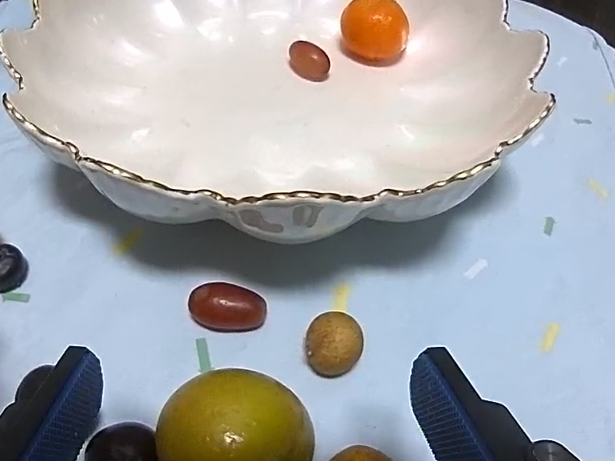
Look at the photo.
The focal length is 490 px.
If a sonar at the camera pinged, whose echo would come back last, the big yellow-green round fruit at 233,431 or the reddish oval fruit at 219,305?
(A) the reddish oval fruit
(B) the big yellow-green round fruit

A

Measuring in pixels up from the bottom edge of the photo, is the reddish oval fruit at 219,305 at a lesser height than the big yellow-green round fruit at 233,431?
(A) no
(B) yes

A

